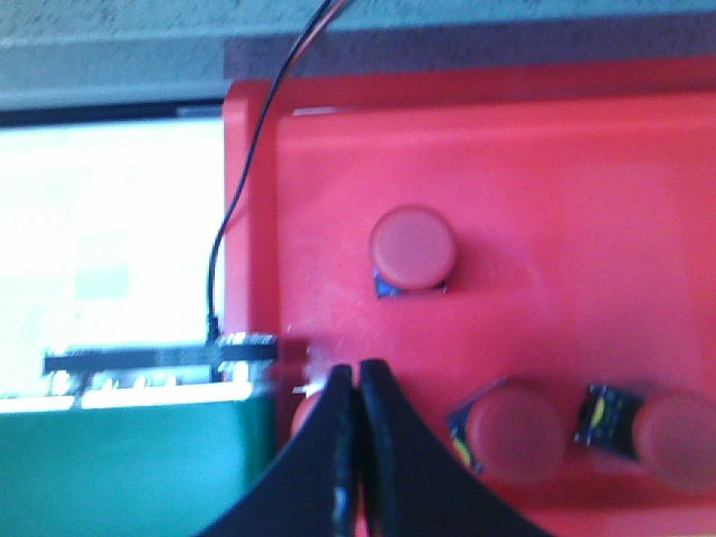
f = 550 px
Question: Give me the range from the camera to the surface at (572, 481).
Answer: about 0.279 m

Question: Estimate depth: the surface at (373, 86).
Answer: about 0.307 m

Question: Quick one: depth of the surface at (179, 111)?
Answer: about 0.336 m

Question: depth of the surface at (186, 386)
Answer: about 0.234 m

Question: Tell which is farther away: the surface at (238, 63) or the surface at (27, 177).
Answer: the surface at (27, 177)

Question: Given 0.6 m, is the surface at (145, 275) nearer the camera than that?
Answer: yes

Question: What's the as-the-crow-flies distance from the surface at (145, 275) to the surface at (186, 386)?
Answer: about 0.104 m

